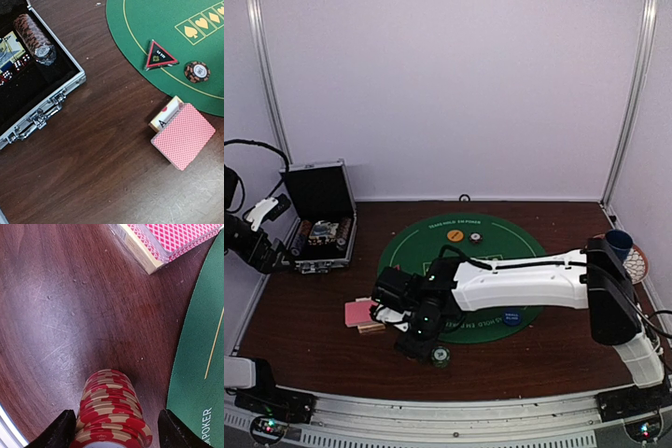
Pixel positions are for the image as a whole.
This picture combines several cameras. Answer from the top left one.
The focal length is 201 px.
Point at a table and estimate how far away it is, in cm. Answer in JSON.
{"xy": [90, 190], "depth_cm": 30.9}
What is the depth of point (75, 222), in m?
0.299
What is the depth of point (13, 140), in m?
0.273
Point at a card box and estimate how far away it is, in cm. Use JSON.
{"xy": [164, 115], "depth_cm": 31.6}
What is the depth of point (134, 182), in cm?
31.9
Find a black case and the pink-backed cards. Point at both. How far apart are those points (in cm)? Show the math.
Black case: at (30, 121), depth: about 28.9 cm
Pink-backed cards: at (184, 136), depth: about 29.9 cm
Gap in the image plane: about 24.3 cm
Depth gap = 29.9 - 28.9 = 1.0 cm
Total distance = sqrt(gap in the image plane^2 + depth gap^2) = sqrt(24.3^2 + 1.0^2) = 24.3 cm
